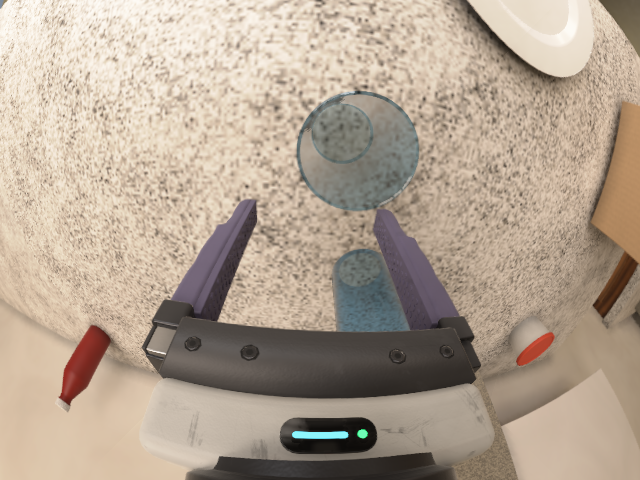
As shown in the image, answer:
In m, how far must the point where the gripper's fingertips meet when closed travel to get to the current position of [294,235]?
0.108

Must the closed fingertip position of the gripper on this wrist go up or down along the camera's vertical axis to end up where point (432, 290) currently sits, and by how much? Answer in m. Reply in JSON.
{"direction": "down", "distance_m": 0.038}

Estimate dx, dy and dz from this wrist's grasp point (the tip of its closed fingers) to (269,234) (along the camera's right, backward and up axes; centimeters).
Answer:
(-5.3, -10.3, -1.1)

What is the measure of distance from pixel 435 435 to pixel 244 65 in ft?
0.854

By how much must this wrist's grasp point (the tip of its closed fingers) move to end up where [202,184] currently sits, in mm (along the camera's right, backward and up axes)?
(-121, -69, 41)

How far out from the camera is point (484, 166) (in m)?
0.229

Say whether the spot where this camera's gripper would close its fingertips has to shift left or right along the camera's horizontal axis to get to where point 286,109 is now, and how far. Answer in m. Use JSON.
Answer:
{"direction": "left", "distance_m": 0.028}

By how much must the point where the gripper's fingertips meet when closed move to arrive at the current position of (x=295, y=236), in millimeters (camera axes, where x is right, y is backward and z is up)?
(-25, -105, -13)

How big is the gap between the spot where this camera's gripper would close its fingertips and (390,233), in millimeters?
54

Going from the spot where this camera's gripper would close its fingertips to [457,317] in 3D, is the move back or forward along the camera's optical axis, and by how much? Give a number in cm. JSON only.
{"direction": "back", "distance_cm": 8.7}

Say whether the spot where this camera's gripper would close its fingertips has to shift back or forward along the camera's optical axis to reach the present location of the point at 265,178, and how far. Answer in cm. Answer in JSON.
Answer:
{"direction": "forward", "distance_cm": 6.9}

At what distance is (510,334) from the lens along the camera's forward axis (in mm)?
407

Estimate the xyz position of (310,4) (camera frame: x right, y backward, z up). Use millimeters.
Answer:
(-8, -149, 208)

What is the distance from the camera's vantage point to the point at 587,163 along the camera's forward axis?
0.693 feet

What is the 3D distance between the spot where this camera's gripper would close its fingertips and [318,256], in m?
0.124

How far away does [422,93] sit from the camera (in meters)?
0.193

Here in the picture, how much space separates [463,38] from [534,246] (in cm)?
31.6

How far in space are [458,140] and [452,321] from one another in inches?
8.40

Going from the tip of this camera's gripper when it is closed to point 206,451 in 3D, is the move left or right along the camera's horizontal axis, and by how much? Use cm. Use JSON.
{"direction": "left", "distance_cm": 1.9}

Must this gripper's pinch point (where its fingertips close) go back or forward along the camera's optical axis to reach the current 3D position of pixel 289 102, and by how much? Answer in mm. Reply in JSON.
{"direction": "forward", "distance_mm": 32}
